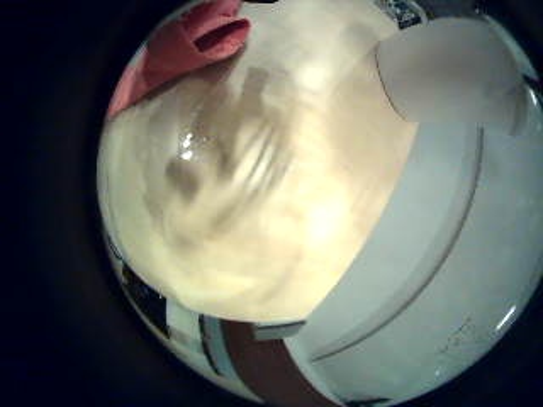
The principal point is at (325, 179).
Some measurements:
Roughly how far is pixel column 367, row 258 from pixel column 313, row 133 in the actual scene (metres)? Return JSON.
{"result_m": 0.776}
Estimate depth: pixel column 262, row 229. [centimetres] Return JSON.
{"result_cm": 13.1}
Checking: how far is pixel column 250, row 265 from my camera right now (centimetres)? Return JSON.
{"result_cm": 13.2}
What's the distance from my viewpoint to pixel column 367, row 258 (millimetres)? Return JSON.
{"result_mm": 649}
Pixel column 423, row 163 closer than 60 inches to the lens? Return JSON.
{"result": true}
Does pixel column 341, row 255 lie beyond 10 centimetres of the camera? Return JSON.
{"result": true}
